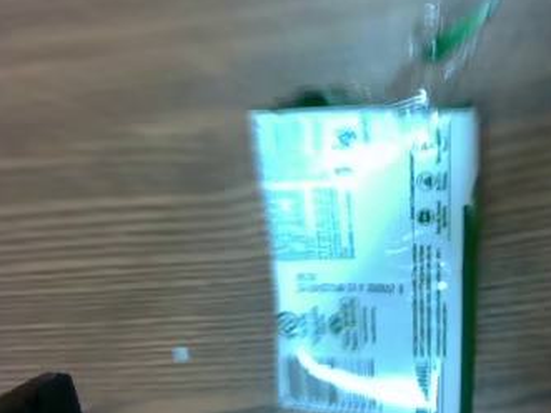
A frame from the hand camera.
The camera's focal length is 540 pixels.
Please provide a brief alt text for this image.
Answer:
A glossy packet with a printed label lies on a brown wood-grain surface.
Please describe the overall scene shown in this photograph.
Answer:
A shiny packet with a pale printed label and green edges lies on a brown surface with a wood-grain pattern. A dark object intrudes at the lower left corner, and a small pale square rests on the surface nearby.
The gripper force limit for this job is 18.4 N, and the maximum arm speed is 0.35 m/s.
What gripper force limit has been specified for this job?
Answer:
18.4 N
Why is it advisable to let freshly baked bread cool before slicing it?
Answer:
Cooling allows the crumb to set, so the bread slices cleanly without becoming gummy.
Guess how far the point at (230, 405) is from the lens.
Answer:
Approx. 19.6 cm.
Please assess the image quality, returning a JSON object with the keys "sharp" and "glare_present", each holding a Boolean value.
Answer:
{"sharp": false, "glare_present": true}
